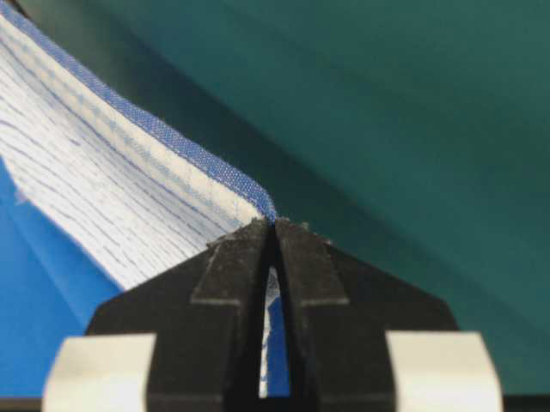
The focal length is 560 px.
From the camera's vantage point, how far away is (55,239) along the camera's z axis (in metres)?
0.52

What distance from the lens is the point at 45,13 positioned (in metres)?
0.71

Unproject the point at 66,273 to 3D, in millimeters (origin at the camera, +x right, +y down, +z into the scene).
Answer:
(-182, 53, 497)

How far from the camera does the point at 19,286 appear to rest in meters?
0.49

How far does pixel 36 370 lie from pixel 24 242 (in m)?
0.13

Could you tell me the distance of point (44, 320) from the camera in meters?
0.47

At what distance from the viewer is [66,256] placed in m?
0.51

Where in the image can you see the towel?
(113, 180)

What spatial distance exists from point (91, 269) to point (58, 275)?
28 millimetres

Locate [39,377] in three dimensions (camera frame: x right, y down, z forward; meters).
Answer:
(-0.181, 0.127, 0.433)

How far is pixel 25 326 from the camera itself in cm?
46.1

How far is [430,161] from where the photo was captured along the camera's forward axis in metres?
0.28

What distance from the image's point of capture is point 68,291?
48.4 centimetres
